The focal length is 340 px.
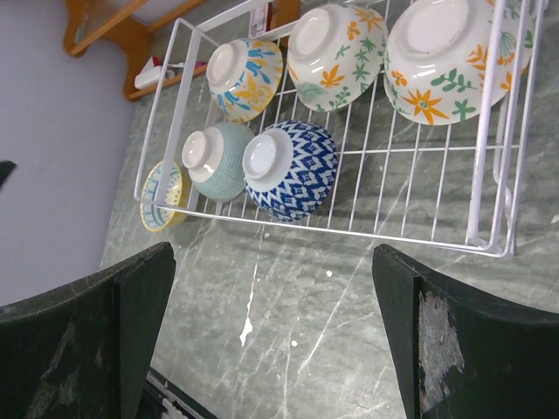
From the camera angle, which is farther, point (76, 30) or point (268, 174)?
point (76, 30)

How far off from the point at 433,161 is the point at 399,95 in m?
0.081

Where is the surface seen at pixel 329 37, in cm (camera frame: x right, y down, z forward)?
(4.2, -16.4, 32.9)

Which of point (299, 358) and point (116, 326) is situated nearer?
point (116, 326)

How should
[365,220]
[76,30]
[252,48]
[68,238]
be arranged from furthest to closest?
[68,238] → [76,30] → [252,48] → [365,220]

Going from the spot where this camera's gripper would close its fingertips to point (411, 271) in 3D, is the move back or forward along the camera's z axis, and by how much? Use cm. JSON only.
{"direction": "back", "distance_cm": 4.2}

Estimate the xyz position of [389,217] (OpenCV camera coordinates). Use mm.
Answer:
(108, 11, 359)

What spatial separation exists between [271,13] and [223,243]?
359 millimetres

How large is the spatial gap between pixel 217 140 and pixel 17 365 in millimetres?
385

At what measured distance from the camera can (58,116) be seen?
734 millimetres

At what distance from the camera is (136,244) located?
69.9 cm

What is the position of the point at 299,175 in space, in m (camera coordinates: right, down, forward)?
(0.013, -0.032, 0.341)

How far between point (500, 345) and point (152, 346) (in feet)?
0.354

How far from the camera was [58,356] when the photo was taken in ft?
0.228

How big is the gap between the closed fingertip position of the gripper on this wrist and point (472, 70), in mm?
215

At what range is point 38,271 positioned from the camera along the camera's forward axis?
72.9cm

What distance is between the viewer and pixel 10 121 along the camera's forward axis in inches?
26.61

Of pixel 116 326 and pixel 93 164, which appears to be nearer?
pixel 116 326

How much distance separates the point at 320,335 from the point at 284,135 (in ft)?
0.732

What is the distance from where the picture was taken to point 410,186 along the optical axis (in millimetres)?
349

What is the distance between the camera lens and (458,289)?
0.092 metres

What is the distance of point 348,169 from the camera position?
403 millimetres

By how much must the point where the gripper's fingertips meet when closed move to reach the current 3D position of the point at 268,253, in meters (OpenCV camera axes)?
(-0.020, 0.045, 0.308)

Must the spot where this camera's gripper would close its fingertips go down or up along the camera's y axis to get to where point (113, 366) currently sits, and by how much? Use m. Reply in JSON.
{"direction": "down", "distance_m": 0.027}

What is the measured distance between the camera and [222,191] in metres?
0.440

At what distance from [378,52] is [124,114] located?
70.1 centimetres

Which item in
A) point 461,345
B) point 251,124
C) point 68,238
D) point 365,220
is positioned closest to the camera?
point 461,345
